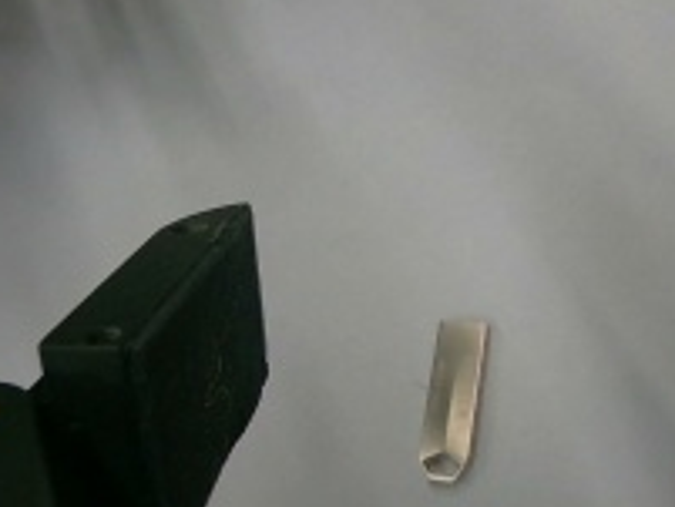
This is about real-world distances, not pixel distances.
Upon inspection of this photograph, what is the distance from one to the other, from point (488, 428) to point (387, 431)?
25mm

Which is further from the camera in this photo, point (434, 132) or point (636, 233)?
point (434, 132)

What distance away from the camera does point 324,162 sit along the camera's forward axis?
218 mm

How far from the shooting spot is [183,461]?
78mm

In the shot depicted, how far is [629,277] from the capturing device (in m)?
0.167

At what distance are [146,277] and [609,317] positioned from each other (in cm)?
11.8

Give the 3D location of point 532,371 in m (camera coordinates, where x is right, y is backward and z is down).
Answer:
(0.046, -0.168, 0.028)

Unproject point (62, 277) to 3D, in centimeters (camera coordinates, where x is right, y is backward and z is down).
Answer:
(-8.3, -24.0, 0.7)

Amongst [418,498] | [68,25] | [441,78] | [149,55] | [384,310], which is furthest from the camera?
[68,25]

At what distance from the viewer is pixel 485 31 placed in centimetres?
21.4

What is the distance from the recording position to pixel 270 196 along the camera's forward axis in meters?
0.220

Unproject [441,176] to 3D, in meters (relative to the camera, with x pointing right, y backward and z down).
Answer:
(0.029, -0.200, -0.021)

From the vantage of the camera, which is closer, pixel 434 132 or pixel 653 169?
pixel 653 169

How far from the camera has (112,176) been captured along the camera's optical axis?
249mm

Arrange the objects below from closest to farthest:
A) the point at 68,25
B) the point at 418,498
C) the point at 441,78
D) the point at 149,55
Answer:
the point at 418,498 < the point at 441,78 < the point at 149,55 < the point at 68,25

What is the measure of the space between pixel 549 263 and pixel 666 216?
31mm

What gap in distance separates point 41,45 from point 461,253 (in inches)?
7.52

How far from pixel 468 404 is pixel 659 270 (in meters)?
0.056

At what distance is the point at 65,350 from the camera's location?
72 mm

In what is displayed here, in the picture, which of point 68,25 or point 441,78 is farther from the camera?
point 68,25

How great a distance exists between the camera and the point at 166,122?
25.0 cm

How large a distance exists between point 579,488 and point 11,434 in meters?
0.122

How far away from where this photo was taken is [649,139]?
179 millimetres
